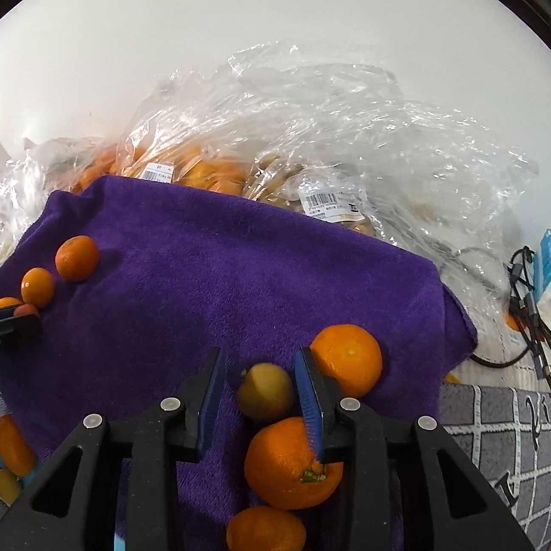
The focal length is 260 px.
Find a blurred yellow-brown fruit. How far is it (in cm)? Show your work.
Location: (265, 391)
Endpoints: (240, 384), (293, 404)
Span in the image = sqrt((293 - 240)^2 + (404 - 384)^2) = 57 px
Real span ≈ 2.6 cm
Distance from the camera = focal length * real span / span in the image = 260 * 2.6 / 57 = 11.9 cm
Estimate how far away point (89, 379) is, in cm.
13.0
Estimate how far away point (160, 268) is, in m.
0.187
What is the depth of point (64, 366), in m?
0.133
